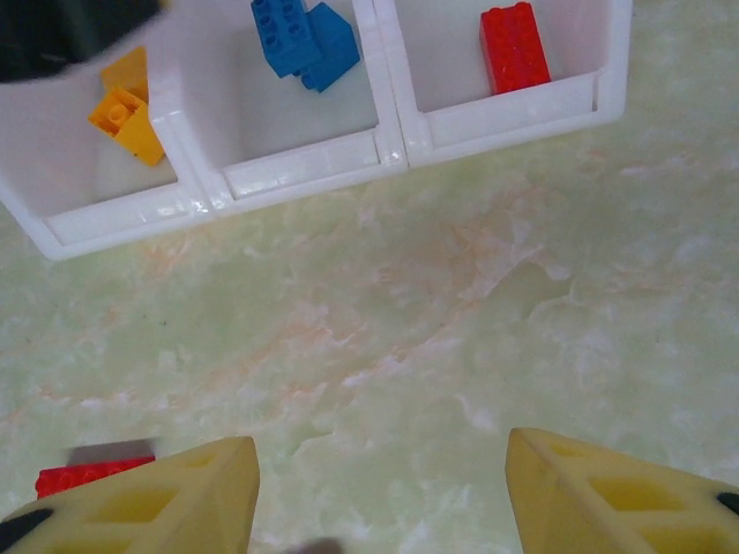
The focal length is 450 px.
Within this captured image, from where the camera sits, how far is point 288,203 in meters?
0.302

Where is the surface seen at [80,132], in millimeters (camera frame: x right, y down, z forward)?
(-218, -109, 332)

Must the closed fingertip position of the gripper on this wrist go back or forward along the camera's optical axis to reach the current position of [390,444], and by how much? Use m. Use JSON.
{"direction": "forward", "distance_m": 0.157}

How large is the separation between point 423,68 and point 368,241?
0.421 feet

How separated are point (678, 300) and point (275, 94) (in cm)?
29.0

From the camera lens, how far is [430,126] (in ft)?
0.810

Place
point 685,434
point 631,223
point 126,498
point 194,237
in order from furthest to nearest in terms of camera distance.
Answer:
1. point 194,237
2. point 631,223
3. point 685,434
4. point 126,498

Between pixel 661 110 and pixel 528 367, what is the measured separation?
178mm

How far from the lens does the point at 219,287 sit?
0.970ft

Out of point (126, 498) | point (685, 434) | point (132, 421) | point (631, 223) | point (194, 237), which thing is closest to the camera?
point (126, 498)

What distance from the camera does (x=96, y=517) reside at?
0.065 m

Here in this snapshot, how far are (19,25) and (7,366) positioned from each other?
0.271m

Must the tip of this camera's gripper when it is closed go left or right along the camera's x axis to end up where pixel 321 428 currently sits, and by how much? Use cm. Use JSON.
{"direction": "left", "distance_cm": 3.1}

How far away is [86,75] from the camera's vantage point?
352 millimetres

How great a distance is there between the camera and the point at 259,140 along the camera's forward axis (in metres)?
0.316

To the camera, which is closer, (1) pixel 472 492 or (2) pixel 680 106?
(1) pixel 472 492

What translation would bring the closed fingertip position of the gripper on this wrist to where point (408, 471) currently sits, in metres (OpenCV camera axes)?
(0.018, 0.069, 0.152)

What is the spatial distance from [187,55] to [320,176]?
10.4cm

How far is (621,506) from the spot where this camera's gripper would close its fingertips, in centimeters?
4.4

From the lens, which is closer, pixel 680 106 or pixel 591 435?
pixel 591 435

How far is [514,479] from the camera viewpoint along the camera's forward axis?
89 millimetres

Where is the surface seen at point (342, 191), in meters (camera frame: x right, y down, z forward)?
(-0.020, -0.057, 0.297)

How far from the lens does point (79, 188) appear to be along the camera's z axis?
0.318 m

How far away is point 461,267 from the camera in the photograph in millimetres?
269

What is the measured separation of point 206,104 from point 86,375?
0.195 metres

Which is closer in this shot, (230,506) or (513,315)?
(230,506)

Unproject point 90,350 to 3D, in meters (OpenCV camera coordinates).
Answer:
(-0.191, 0.049, 0.302)
